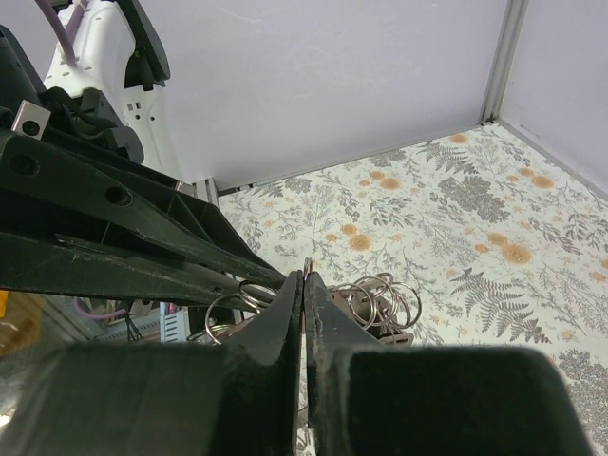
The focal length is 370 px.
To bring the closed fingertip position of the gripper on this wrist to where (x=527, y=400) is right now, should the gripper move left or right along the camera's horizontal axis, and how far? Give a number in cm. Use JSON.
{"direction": "right", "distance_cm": 1.9}

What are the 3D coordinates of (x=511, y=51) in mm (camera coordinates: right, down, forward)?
(469, -415, 845)

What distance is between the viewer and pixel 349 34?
740 millimetres

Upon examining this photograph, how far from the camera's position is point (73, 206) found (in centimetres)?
14.4

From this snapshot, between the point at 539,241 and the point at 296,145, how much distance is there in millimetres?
536

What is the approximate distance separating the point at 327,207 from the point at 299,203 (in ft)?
0.195

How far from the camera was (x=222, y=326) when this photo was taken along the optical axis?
543 mm

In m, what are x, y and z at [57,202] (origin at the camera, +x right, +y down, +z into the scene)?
(-0.096, -0.011, 0.141)

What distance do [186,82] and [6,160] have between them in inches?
25.64

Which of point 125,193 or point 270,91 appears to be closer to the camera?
point 125,193

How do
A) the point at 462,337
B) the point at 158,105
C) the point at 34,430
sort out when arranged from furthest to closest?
1. the point at 462,337
2. the point at 158,105
3. the point at 34,430

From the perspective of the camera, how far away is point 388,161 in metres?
0.847

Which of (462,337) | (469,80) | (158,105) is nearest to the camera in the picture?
(158,105)

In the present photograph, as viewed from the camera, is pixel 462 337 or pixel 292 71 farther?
pixel 292 71

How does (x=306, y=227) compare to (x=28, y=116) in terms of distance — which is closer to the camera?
(x=28, y=116)

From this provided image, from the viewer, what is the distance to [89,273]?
151 millimetres

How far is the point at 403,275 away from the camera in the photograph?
2.039ft

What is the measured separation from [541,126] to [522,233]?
33.4 cm

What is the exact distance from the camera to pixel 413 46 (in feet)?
2.604

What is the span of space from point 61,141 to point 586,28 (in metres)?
0.873

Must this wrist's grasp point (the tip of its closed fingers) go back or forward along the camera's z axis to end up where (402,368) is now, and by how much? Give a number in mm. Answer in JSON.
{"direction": "back", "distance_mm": 116}

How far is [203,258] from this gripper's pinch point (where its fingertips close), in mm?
45

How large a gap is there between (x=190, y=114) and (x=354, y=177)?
36.9 cm

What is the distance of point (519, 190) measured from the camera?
2.421 ft

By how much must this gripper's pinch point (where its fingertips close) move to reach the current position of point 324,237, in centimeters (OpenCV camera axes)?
(3.3, -1.0, 55.2)

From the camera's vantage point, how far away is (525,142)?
849 millimetres

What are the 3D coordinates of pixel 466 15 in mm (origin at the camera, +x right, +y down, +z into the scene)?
(340, -461, 782)
